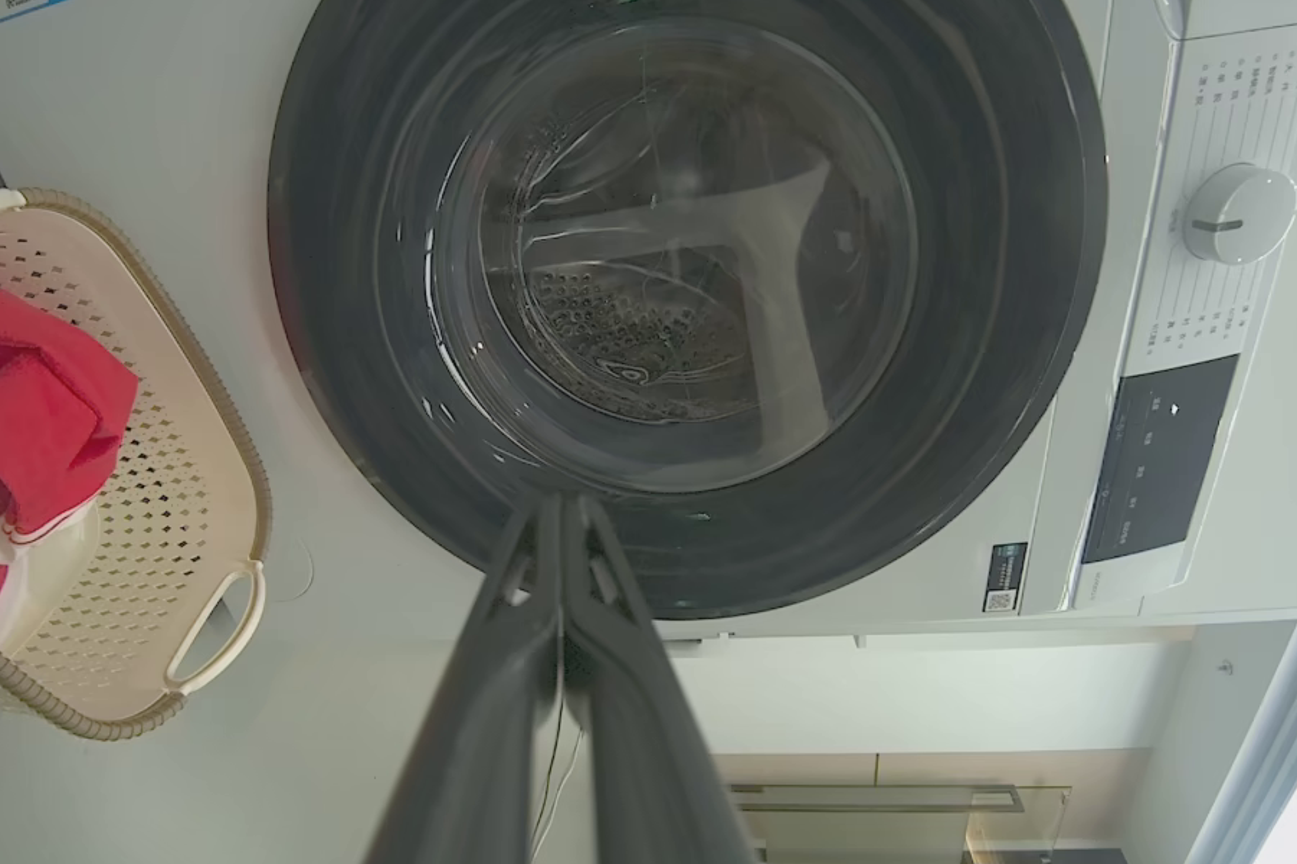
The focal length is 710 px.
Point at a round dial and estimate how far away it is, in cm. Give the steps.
Position in the image: (1238, 210)
Opposite edges: (1227, 263), (1249, 162)
Span in the image = √((1249 - 1227)² + (263 - 162)²) = 103 px
Physical span ≈ 5.1 cm
Depth = focal length × physical span / span in the image = 710 × 5.1 / 103 = 35.2 cm
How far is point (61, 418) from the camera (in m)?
0.349
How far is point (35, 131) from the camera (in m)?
0.413
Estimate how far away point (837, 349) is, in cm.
44.9
